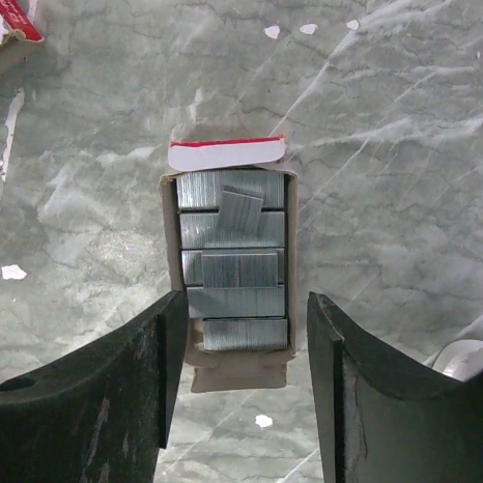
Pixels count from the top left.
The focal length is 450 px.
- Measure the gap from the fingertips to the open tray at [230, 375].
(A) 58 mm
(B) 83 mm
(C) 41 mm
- C
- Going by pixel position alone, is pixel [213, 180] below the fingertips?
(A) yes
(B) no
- B
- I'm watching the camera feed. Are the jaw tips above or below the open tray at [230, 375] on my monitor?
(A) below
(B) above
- B
